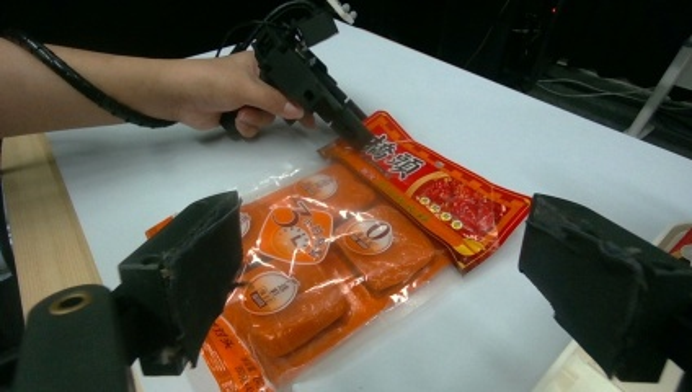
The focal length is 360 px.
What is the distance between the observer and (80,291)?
0.062m

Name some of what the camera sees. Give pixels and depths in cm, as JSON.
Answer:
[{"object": "pack", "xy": [319, 270], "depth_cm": 23.7}]

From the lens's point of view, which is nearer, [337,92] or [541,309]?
[541,309]

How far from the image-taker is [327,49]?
573 mm

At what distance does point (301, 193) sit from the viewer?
0.952 feet

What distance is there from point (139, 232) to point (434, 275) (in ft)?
0.779

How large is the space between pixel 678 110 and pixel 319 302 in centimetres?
214.6

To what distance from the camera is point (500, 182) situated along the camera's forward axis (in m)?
0.335

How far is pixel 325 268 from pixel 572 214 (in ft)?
0.583

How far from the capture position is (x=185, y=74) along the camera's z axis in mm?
322

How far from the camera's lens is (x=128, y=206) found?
12.26 inches

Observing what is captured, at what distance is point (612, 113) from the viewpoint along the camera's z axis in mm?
1651

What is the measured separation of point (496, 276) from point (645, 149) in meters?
0.262

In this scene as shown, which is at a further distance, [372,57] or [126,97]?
[372,57]

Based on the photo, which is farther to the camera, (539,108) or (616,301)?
(539,108)

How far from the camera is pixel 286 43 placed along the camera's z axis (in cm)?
30.2

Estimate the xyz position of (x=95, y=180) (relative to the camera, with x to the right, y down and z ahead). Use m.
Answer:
(-0.240, -0.014, 0.338)

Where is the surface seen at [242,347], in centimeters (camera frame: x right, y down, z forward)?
(-5.9, 8.7, 20.4)
